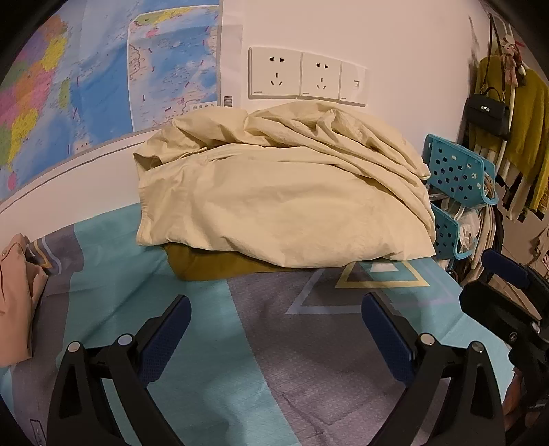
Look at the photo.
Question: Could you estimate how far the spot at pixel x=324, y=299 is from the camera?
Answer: 24.3 centimeters

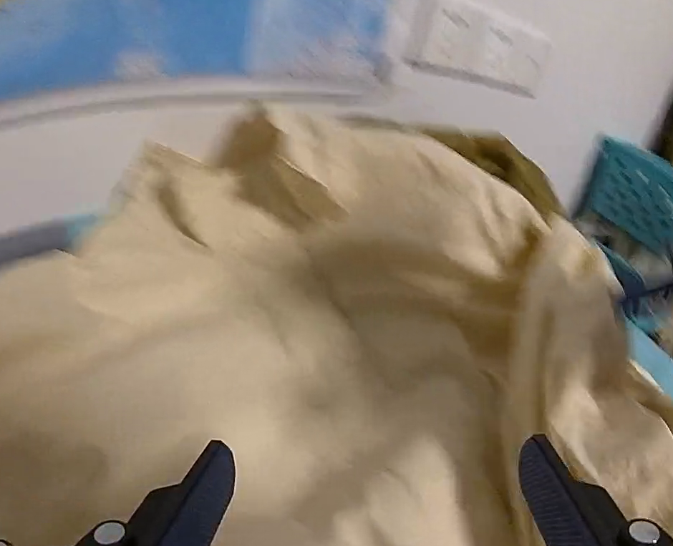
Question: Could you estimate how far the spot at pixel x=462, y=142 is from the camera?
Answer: 38.1 centimeters

